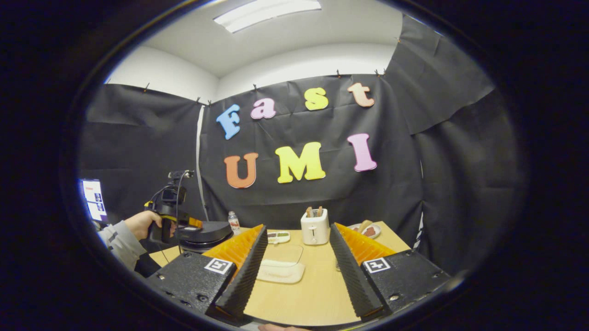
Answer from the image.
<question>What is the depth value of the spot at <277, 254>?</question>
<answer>That's 58.7 cm.</answer>
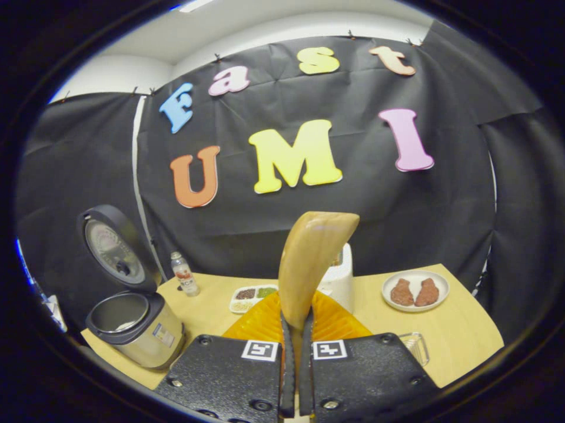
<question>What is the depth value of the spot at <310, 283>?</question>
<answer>That's 8.9 cm.</answer>
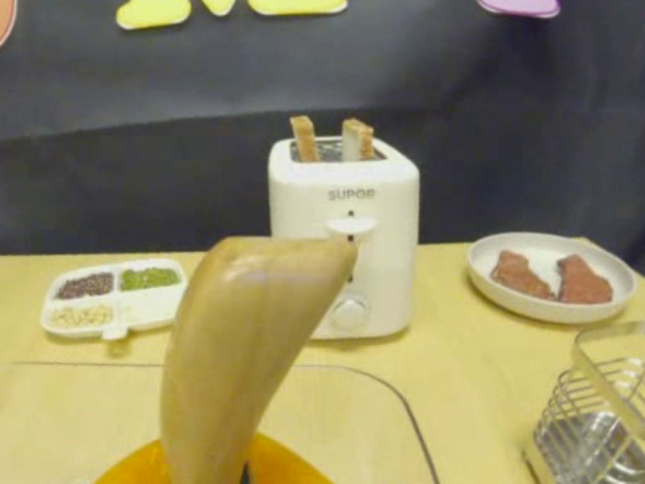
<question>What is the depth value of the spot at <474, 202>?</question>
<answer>That's 77.2 cm.</answer>
